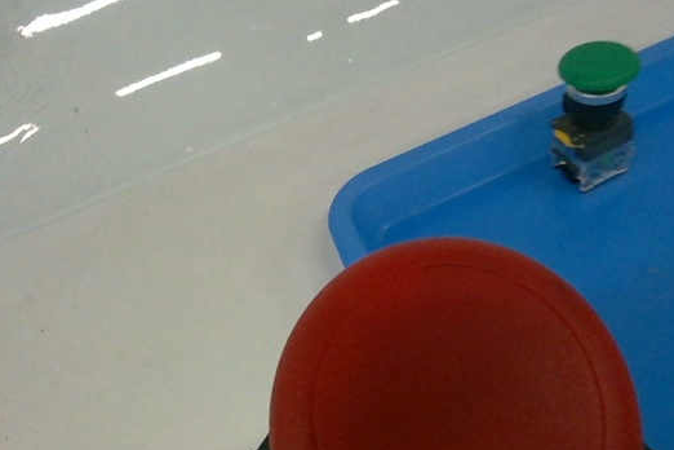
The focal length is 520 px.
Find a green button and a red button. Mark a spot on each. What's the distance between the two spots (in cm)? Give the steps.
Green button: at (594, 66), depth ≈ 25.7 cm
Red button: at (451, 380), depth ≈ 6.5 cm
Difference across the image ≈ 13.6 cm
Depth difference = 25.7 - 6.5 = 19.2 cm
Straight-line distance = √(difference across the image² + depth difference²) = √(13.6² + 19.2²) = 23.5 cm
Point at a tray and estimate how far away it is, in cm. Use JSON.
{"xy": [672, 247], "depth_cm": 26.7}
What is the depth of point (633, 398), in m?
0.07
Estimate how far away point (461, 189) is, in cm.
32.3
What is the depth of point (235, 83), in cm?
42.2
